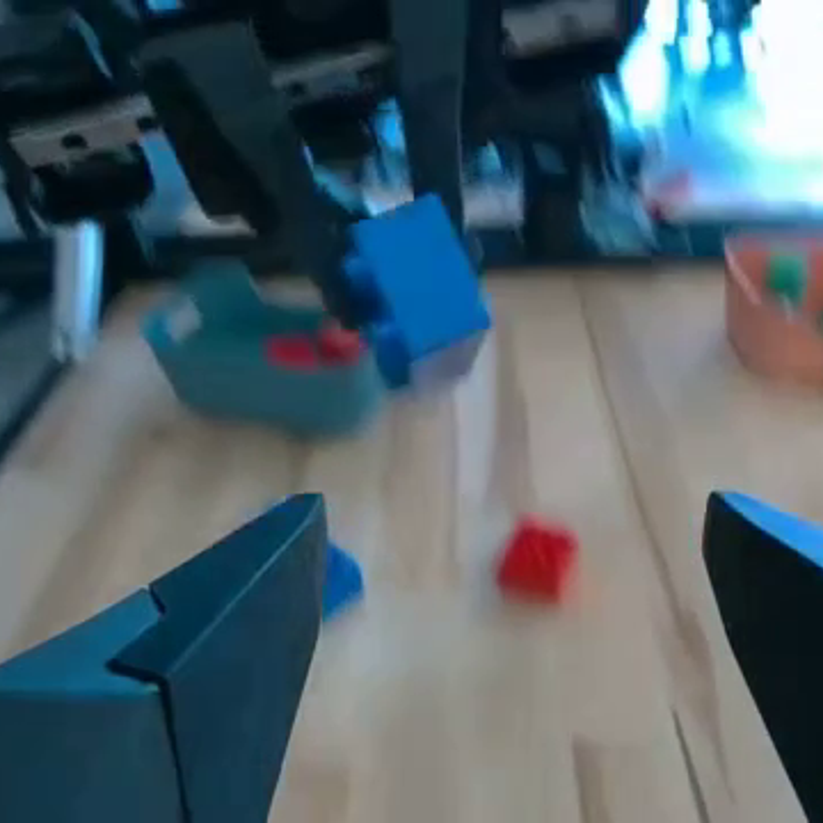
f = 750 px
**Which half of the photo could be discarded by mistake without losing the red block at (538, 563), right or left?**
left

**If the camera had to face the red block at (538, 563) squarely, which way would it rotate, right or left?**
right

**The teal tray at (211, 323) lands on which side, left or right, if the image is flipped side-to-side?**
right

